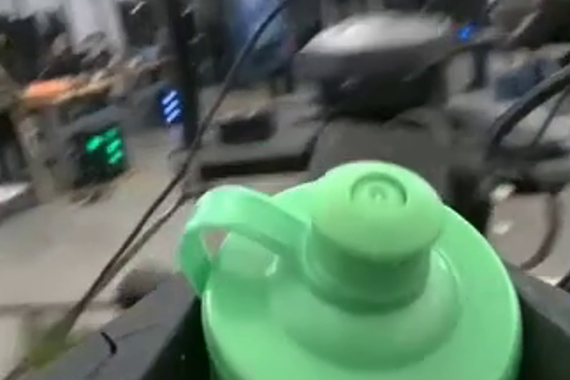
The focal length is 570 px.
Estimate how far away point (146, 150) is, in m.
5.254
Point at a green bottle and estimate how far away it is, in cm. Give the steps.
Location: (363, 321)
Endpoints: (203, 324), (519, 324)
Size in pixels = 519 - 203 = 316 px
Actual size ≈ 4.5 cm
Distance = focal length · actual size / size in pixels = 570 · 4.5 / 316 = 8.1 cm
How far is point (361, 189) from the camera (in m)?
0.077
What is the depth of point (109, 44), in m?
4.926
